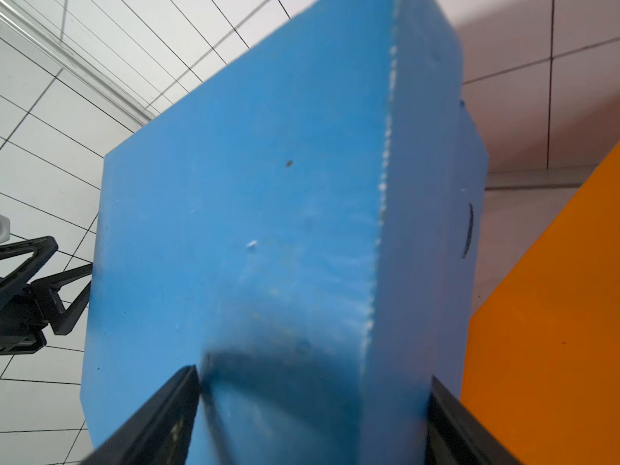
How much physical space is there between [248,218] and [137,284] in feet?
0.356

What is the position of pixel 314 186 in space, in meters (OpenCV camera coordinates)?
(0.001, -0.010, 0.060)

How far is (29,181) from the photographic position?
493mm

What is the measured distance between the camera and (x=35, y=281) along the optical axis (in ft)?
0.928

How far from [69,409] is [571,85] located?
939mm

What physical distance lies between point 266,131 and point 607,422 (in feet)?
0.707

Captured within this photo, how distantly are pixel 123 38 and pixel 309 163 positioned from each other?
1.814ft

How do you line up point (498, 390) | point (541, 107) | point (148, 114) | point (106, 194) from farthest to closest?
1. point (148, 114)
2. point (541, 107)
3. point (106, 194)
4. point (498, 390)

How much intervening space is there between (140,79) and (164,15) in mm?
204

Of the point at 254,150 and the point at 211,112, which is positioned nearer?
the point at 254,150

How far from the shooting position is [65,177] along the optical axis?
0.527 meters

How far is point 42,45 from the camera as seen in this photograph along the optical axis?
0.476 metres

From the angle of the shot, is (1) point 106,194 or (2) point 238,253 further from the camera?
(1) point 106,194

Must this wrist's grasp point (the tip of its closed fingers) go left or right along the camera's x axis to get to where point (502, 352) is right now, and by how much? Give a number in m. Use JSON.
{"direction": "right", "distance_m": 0.129}

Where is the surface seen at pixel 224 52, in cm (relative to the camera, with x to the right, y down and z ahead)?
(-12.2, -23.9, 36.9)

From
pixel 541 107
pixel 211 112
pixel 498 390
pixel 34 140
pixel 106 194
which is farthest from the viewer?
pixel 34 140

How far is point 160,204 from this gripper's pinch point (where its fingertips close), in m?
0.106

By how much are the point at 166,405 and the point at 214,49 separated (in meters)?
0.425

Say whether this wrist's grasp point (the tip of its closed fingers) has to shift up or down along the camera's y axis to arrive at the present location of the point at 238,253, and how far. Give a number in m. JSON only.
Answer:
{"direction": "up", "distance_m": 0.044}

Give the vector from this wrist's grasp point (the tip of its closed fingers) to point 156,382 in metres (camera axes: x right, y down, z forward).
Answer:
(-0.067, 0.011, 0.019)

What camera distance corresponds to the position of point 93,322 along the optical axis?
0.211 m

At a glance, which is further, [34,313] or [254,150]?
[34,313]

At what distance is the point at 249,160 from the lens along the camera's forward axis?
7.8 cm

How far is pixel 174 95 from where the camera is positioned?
0.502 m

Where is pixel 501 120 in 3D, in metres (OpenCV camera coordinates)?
(0.212, -0.115, 0.292)

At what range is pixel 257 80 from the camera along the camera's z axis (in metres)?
0.078

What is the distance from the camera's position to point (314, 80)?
6.2cm
